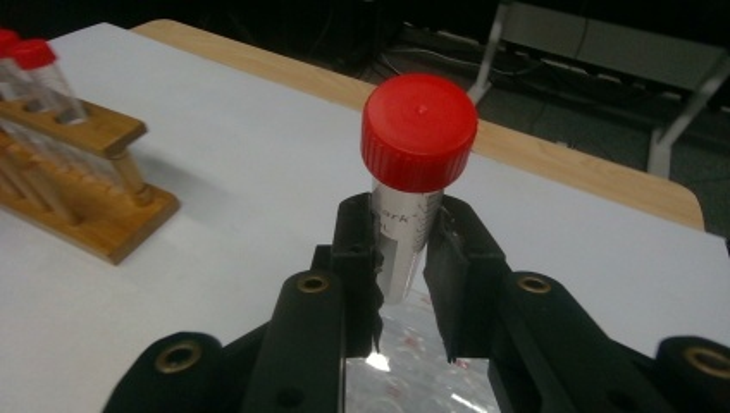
Edge to edge, the red cap near (419, 114) spans 16 millimeters.
